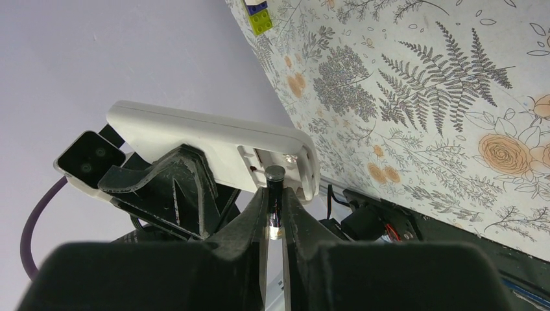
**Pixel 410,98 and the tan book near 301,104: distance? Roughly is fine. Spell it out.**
tan book not found

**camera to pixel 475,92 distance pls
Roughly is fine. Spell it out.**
twenty-two centimetres

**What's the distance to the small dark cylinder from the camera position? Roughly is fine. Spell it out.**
fourteen centimetres

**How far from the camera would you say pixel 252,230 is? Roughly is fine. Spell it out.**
nine centimetres

